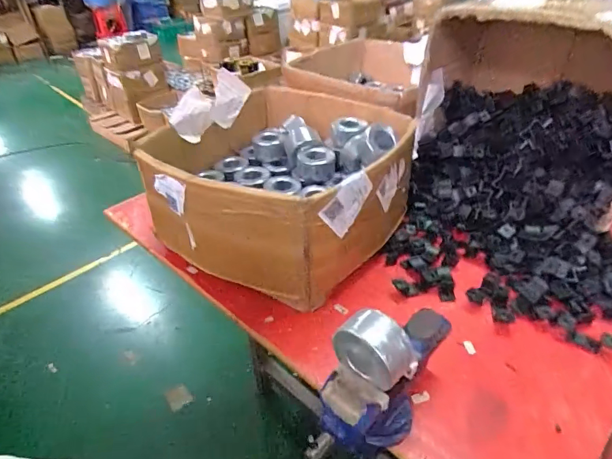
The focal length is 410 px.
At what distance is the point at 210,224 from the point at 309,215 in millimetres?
147

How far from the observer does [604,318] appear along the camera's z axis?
526 mm

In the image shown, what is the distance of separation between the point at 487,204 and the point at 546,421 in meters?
0.339

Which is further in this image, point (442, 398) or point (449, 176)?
point (449, 176)

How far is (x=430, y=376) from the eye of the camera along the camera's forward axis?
0.472 meters

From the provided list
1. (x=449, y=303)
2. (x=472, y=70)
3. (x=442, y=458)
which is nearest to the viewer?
(x=442, y=458)

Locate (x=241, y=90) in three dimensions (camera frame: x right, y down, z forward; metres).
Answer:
(-0.117, -0.253, 0.753)

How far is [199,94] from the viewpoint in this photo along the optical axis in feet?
2.299

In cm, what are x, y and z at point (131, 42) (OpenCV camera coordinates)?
(-107.4, -114.4, 252.3)

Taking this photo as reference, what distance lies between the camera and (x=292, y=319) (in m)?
0.545

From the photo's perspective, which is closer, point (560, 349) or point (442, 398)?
point (442, 398)

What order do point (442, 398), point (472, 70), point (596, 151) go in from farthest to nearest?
1. point (472, 70)
2. point (596, 151)
3. point (442, 398)

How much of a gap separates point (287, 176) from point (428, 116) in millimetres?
319

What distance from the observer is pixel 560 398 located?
0.444m

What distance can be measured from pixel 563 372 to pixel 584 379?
20 millimetres

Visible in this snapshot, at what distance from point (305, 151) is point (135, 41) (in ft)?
7.606

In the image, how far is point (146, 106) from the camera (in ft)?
8.685

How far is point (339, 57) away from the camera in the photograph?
106.9 centimetres

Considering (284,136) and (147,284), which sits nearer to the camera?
(284,136)

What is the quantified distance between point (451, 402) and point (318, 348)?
16.0cm

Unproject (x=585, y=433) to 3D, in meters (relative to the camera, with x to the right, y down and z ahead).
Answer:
(0.276, 0.202, 0.414)

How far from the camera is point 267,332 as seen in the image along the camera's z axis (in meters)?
0.541

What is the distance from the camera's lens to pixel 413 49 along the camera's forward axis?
3.381 feet
